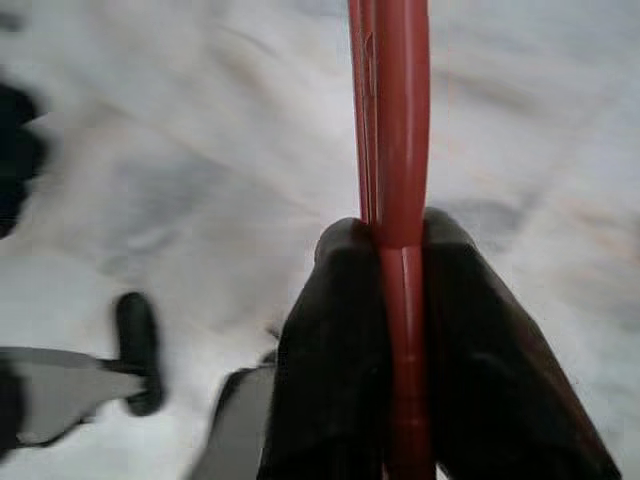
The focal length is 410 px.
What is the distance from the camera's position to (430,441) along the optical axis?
6.4 cm

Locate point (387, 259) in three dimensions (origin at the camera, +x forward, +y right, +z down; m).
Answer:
(0.071, 0.012, 0.004)

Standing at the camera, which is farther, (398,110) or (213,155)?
(213,155)

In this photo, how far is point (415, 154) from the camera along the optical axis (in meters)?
0.067

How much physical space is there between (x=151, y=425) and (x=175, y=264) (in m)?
0.242

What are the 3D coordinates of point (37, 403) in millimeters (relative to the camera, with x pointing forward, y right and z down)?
(362, -254, 151)

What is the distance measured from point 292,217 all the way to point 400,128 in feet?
1.814

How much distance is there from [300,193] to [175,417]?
38.4cm

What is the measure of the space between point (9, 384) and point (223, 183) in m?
0.363

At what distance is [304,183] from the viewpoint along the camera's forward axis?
619 mm

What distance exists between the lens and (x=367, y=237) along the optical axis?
0.077 m

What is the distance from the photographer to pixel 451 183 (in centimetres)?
62.7

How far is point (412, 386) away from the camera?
2.57 inches

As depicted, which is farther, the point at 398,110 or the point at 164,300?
the point at 164,300

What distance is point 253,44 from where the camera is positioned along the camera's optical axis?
0.640 metres

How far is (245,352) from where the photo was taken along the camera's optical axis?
0.605 m

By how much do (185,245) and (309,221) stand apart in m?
0.192

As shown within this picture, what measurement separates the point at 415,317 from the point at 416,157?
1.06 inches

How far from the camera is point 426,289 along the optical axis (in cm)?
6.8

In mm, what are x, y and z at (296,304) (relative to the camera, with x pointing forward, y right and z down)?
(66, -4, 11)

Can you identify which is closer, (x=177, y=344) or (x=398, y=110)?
(x=398, y=110)
